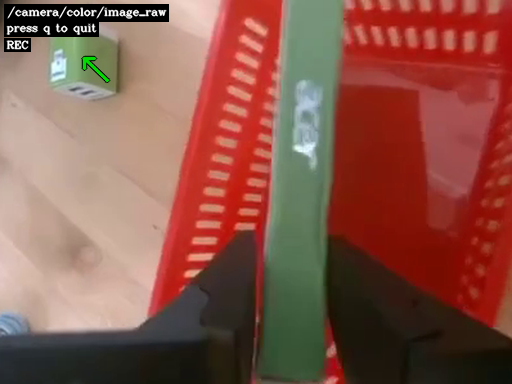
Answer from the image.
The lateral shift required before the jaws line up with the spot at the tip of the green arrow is 0.112 m left.
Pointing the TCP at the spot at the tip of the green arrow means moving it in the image up.
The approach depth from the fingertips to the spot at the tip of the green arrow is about 0.157 m.
